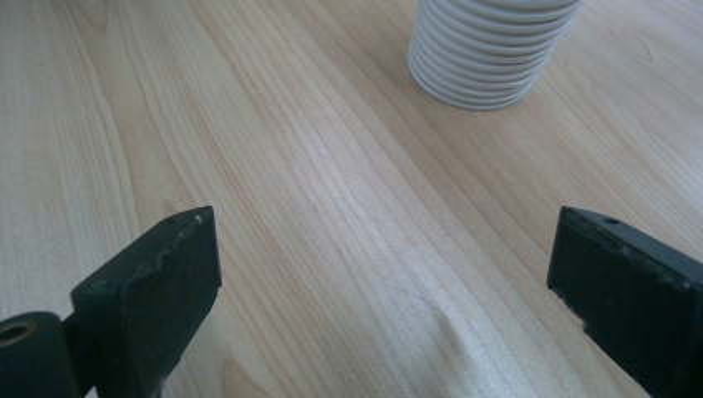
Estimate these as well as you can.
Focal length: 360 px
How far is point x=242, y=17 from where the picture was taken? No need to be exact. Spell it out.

Twenty-three centimetres.

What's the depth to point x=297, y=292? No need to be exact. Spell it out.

Fourteen centimetres.

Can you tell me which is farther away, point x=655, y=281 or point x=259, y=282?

Point x=259, y=282.

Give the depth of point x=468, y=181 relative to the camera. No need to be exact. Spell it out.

Seventeen centimetres.

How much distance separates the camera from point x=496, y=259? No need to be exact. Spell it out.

Fifteen centimetres.

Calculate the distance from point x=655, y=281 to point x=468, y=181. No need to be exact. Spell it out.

Eleven centimetres.

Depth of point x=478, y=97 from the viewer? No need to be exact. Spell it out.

Eighteen centimetres.

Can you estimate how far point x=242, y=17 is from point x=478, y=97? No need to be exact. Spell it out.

Fifteen centimetres.

